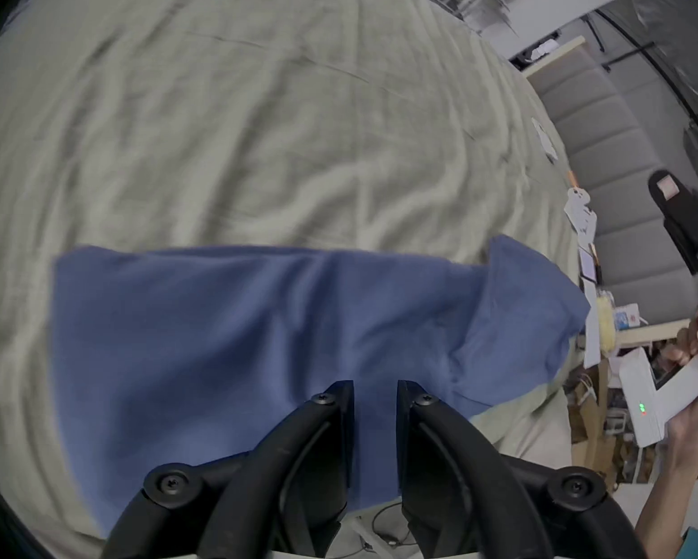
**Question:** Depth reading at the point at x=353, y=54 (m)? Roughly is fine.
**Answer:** Approximately 0.20 m.

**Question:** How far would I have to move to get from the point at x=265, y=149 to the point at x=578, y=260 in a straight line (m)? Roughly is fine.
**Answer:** Approximately 0.66 m.

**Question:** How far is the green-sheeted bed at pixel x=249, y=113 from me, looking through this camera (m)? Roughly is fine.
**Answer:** Approximately 0.14 m.

